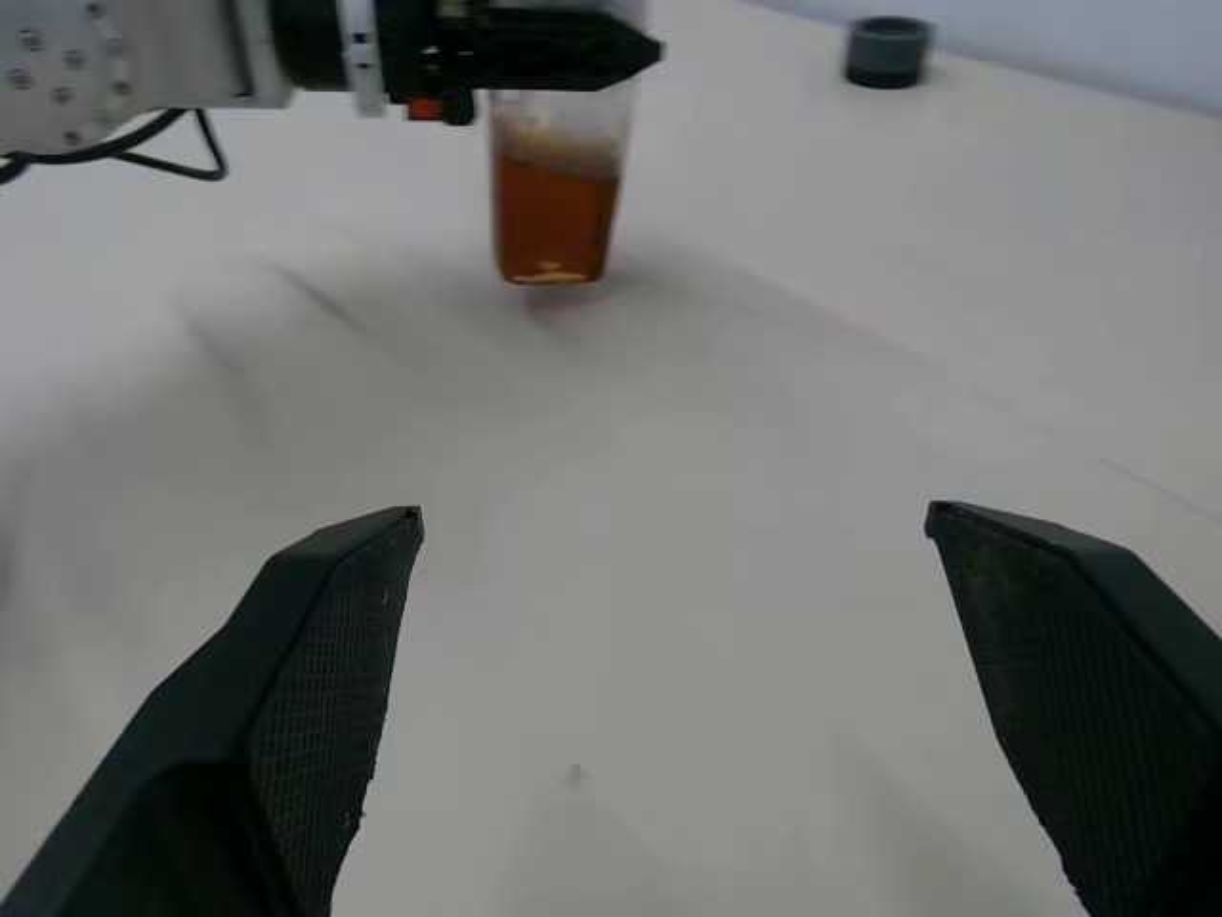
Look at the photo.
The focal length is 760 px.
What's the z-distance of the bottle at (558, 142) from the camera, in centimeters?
30.7 centimeters

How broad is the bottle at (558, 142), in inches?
2.2 inches

